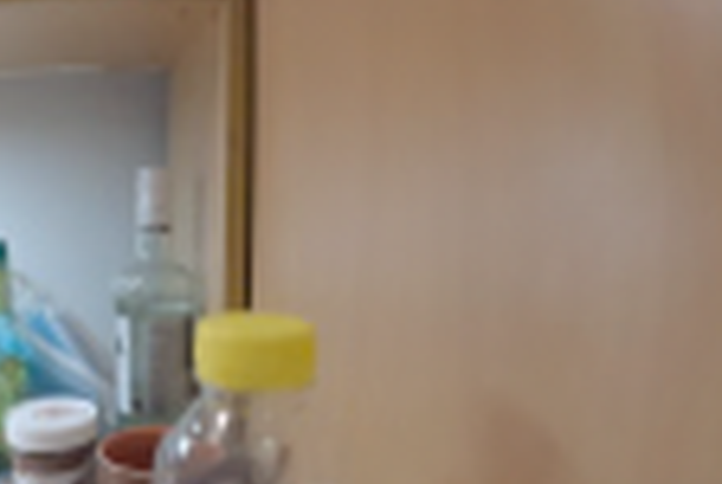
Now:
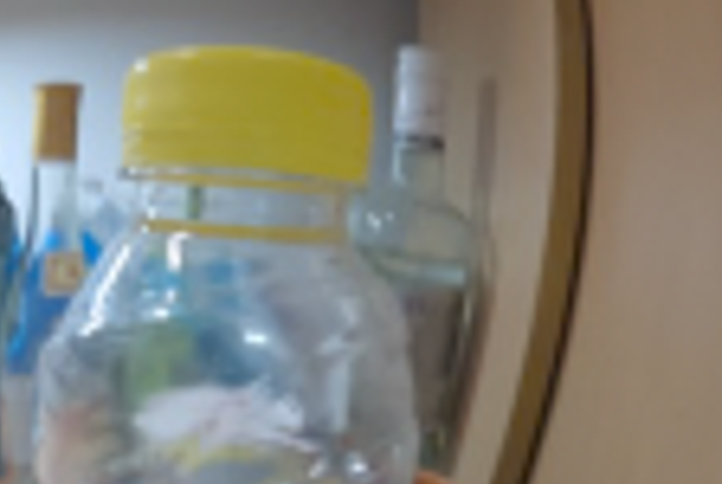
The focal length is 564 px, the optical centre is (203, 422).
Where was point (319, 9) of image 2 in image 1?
[97, 109]
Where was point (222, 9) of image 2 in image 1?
[24, 119]
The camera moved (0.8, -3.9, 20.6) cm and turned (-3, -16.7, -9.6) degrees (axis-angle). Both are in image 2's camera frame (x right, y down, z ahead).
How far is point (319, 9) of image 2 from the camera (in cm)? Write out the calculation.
In image 1: (97, 109)
Lens distortion: too large to triangulate
Depth by eye: about 46.9 cm
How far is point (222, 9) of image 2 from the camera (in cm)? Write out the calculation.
In image 1: (24, 119)
Lens distortion: too large to triangulate
Depth by eye: about 48.1 cm
